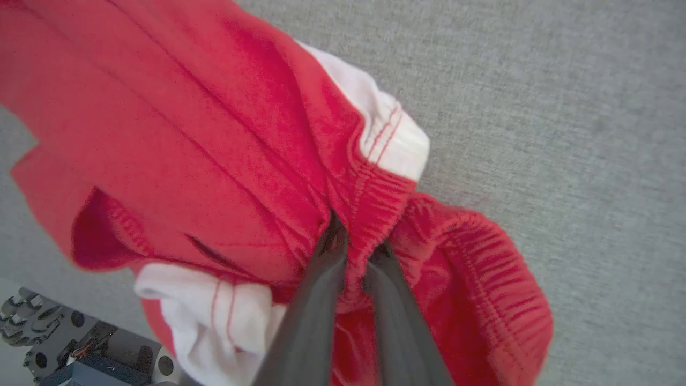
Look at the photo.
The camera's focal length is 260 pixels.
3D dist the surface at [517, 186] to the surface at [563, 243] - 28 mm
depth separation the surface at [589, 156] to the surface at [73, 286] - 43 mm
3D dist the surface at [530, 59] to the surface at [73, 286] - 237 mm
